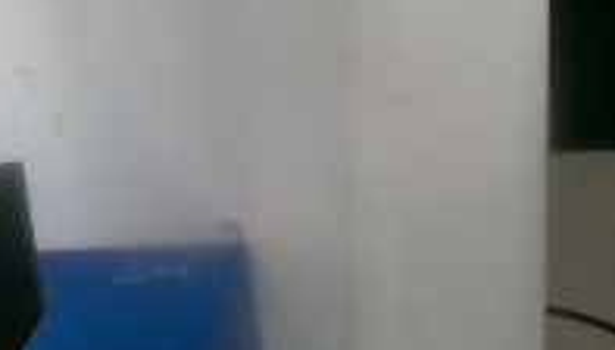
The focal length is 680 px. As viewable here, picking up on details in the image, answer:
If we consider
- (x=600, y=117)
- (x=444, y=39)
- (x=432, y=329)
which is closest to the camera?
(x=444, y=39)

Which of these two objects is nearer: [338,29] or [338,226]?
[338,29]

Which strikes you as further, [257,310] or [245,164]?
[257,310]

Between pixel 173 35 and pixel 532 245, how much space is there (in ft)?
0.625

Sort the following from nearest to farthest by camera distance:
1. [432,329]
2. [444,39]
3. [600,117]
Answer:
[444,39]
[432,329]
[600,117]

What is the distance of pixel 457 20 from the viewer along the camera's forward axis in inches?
11.33

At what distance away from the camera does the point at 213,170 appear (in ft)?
1.040

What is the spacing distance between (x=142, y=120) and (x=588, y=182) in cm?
86.7

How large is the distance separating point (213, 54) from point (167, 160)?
0.055m

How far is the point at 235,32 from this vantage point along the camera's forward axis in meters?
0.296

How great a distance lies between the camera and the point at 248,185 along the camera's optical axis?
0.318 meters

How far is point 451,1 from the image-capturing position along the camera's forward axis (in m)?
0.286

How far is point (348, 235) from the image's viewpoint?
1.060 ft

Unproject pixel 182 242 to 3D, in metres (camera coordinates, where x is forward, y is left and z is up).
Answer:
(0.330, 0.061, -0.033)

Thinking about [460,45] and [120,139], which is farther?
[120,139]

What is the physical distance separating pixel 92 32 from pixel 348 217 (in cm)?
14.3

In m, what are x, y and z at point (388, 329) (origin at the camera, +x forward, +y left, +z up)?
(0.338, -0.040, -0.076)

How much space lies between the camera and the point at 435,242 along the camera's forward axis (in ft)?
1.054

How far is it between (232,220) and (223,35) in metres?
0.087

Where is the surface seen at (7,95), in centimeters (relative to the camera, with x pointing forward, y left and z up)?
(31.2, 13.9, 3.7)

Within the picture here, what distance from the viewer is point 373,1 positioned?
0.288 m

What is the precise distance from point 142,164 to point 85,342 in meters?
0.093

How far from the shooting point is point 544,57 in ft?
0.954
